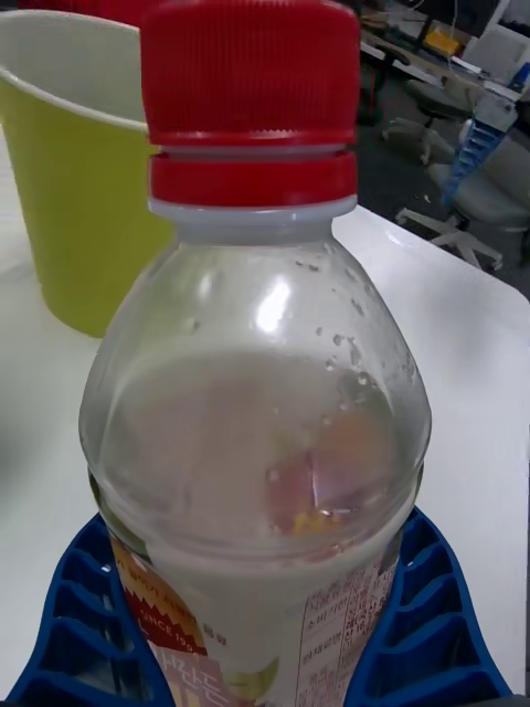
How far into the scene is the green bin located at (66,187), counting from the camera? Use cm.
Around 30.5 centimetres.

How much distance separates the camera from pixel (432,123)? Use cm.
Around 378.6 centimetres.

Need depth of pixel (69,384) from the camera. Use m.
Around 0.396 metres.

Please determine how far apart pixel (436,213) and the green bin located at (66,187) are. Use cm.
Around 299.3 centimetres.

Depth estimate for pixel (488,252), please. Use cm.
Around 249.2 centimetres.

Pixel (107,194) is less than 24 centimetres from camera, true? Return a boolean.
False

